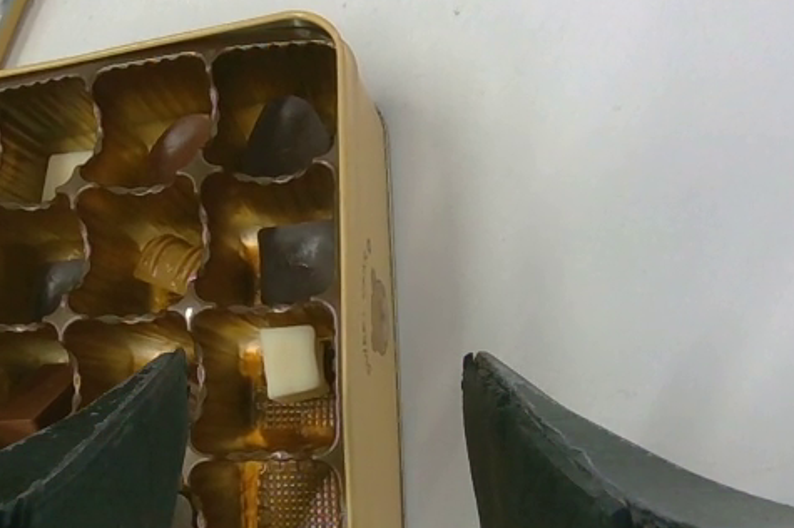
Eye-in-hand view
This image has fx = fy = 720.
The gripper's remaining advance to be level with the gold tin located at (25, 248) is 90 mm.
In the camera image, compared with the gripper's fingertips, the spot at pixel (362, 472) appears lower.
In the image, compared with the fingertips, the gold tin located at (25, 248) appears higher.
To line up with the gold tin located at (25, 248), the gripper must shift left.
